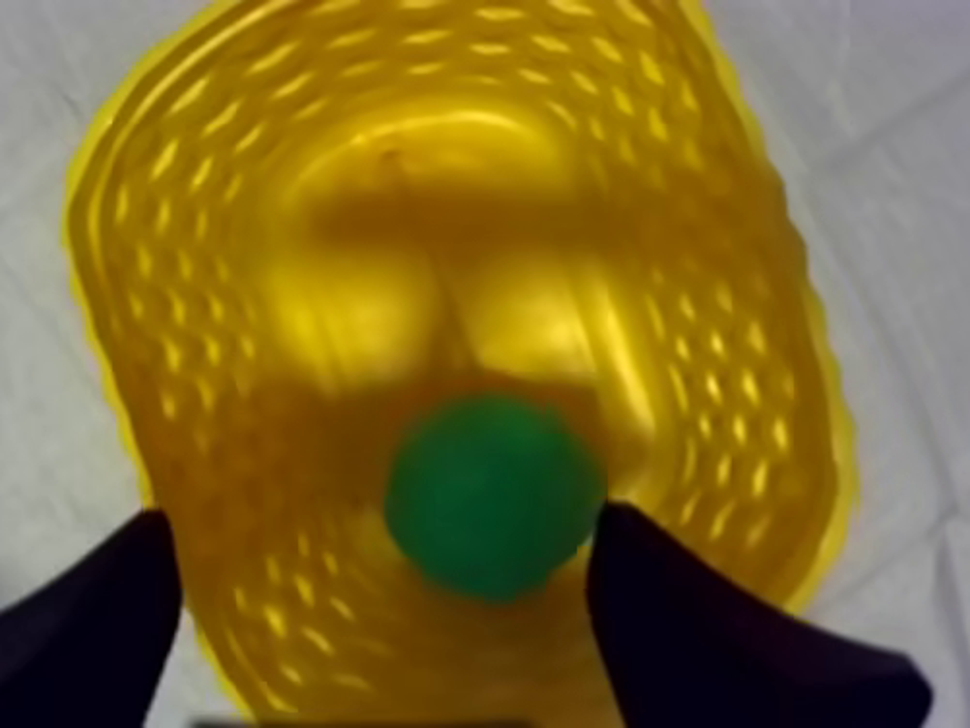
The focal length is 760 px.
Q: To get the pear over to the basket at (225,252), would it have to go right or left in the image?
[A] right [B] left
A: [B] left
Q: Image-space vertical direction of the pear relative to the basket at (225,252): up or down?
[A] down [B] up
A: [A] down
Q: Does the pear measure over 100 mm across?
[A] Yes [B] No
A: [B] No
